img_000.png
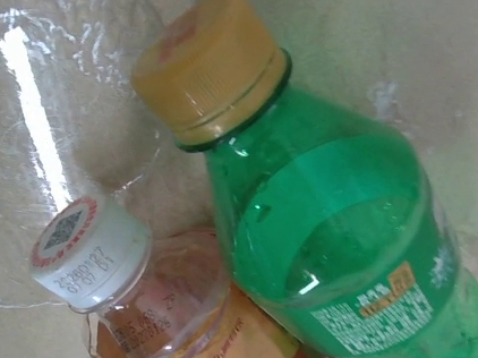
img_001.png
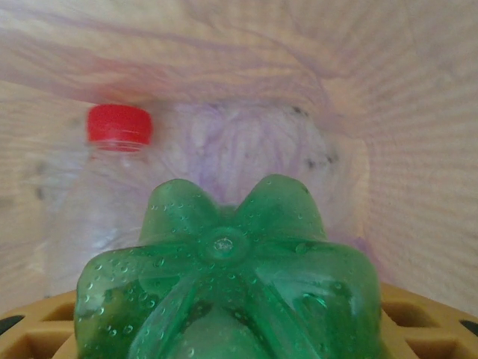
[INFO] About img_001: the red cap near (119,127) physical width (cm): 3.2
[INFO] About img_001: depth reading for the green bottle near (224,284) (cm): 5.7
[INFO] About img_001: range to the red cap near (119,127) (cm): 13.9
